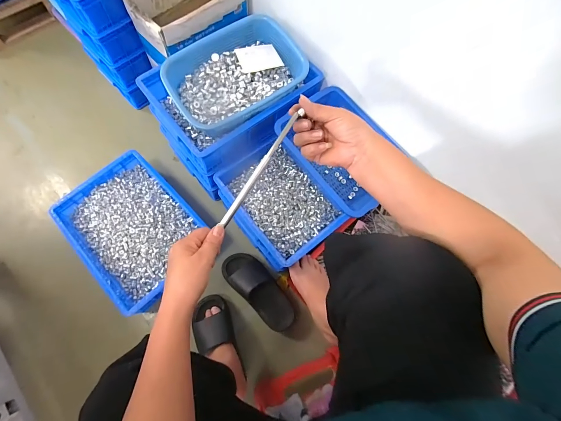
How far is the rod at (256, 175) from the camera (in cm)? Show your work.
Opposite edges: (303, 108), (221, 226)
Actual size: about 20.5 cm
Size in the image = sqrt((303 - 221)^2 + (226 - 108)^2) = 144 px
Focal length: about 270 px
Distance from the camera = focal length * actual size / size in the image = 270 * 20.5 / 144 = 38.4 cm
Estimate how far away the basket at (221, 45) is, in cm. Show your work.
Opposite edges: (177, 109), (291, 38)
Actual size: about 35.2 cm
Size in the image = sqrt((291 - 177)^2 + (109 - 38)^2) = 134 px
Distance from the camera = focal length * actual size / size in the image = 270 * 35.2 / 134 = 70.9 cm
